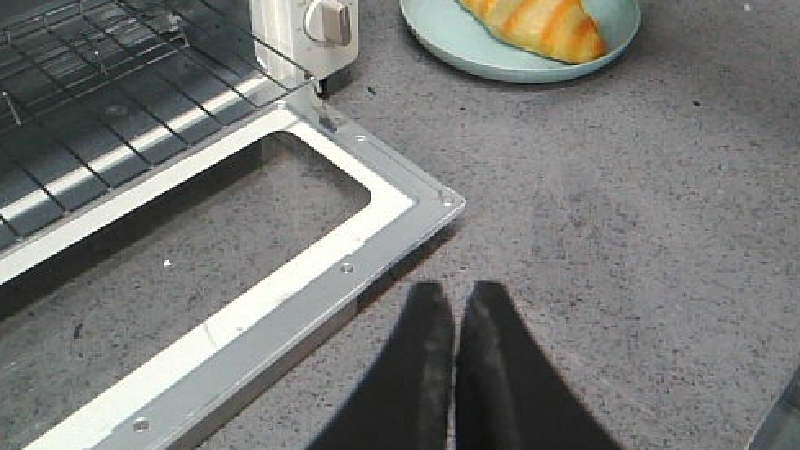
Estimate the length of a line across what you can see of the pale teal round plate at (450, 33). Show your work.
Real span ≈ 20.0 cm
Edge pixels: (403, 14), (640, 14)
Span in the image = 640 - 403 = 237 px
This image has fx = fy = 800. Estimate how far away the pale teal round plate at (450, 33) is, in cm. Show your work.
Depth = focal length * real span / span in the image = 800 * 20.0 / 237 = 67.5 cm
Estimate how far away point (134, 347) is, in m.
0.417
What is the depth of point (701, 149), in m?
0.569
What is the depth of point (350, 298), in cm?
41.4
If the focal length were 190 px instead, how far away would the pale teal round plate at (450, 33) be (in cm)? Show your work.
Depth = focal length * real span / span in the image = 190 * 20.0 / 237 = 16.0 cm
